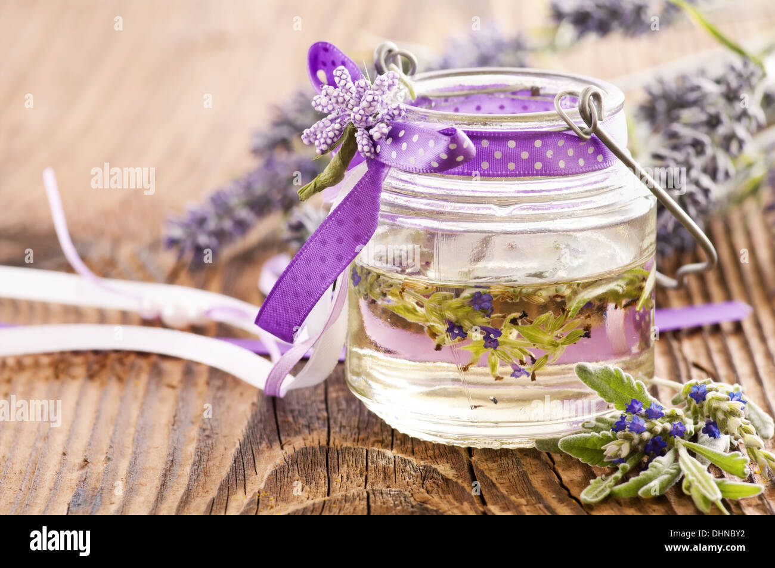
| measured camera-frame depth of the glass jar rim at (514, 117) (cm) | 33.7 |
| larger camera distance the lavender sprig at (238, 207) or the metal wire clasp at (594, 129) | lavender sprig |
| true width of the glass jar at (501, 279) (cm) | 6.8 |
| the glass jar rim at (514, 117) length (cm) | 5.2 |
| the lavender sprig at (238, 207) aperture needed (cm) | 1.6 |
